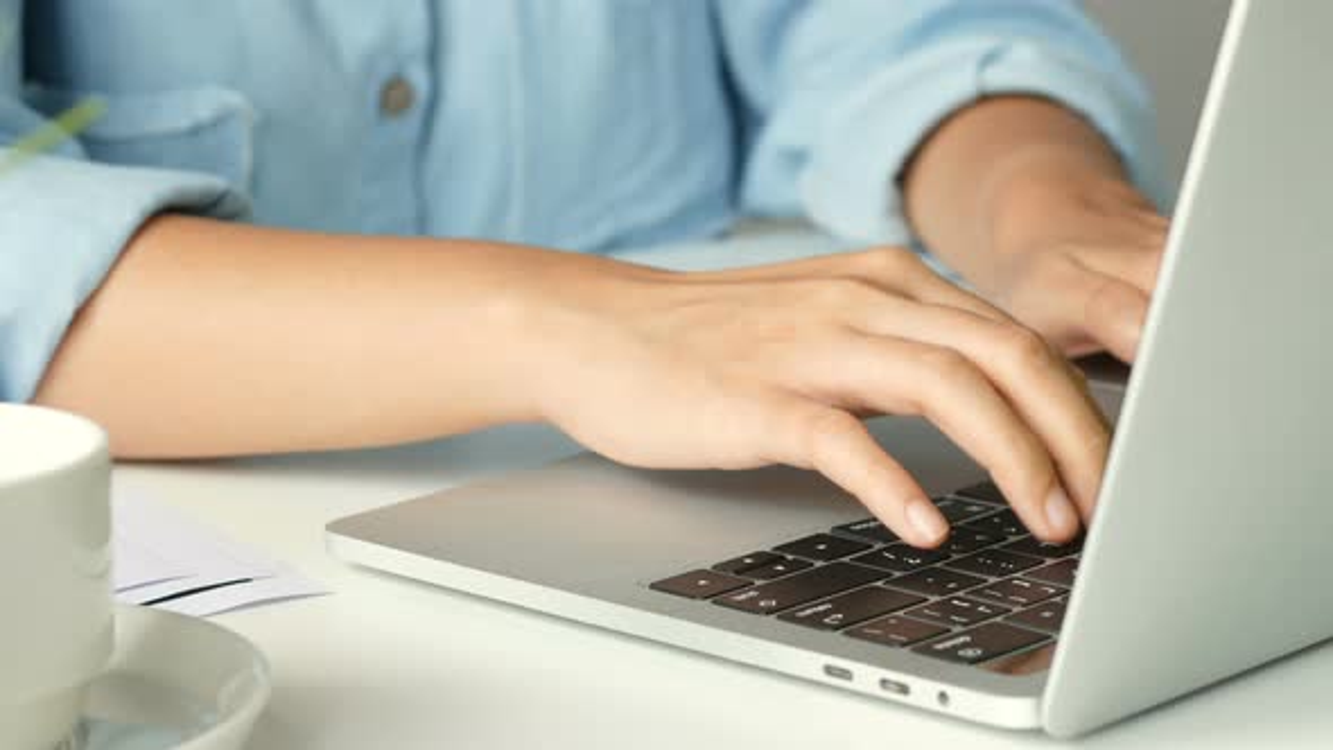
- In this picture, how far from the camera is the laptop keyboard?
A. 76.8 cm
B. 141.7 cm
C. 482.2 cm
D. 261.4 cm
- A. 76.8 cm
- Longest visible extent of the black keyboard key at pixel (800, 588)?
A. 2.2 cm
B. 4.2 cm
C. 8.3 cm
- B. 4.2 cm
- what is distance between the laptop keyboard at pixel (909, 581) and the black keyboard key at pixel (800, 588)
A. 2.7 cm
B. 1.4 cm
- A. 2.7 cm
